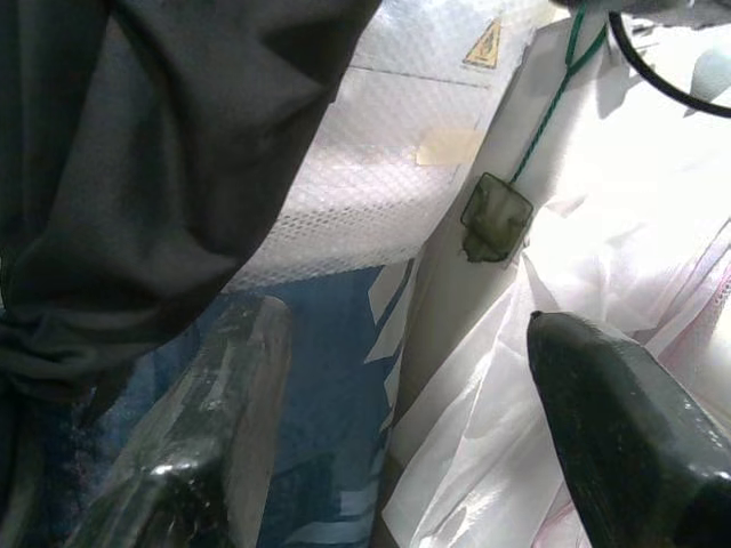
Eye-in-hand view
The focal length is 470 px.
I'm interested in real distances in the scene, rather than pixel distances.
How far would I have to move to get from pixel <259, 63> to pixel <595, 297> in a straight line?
roughly 33.8 cm
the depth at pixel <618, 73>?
roughly 41.6 cm
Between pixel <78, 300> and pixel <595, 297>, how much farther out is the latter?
roughly 17.7 cm
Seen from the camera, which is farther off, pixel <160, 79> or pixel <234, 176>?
pixel <234, 176>
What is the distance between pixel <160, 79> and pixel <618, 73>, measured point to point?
roughly 40.3 cm
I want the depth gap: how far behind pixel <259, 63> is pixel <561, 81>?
roughly 25.4 cm
